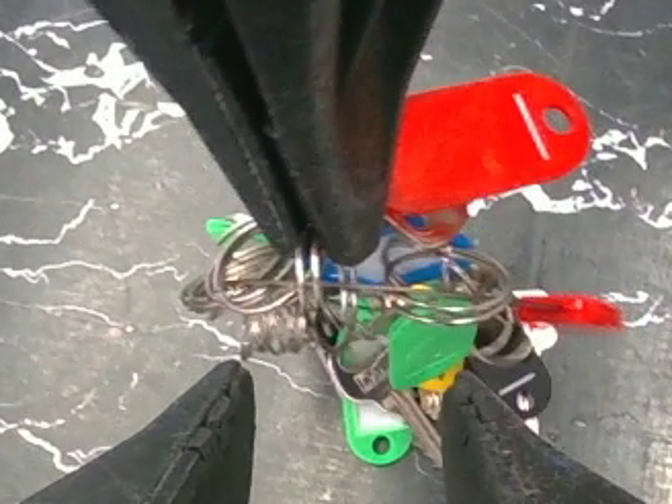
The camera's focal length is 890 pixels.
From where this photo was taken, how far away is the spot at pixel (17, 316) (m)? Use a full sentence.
Looking through the camera, the spot at pixel (17, 316) is about 0.323 metres away.

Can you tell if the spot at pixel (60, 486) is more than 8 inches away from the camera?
nope

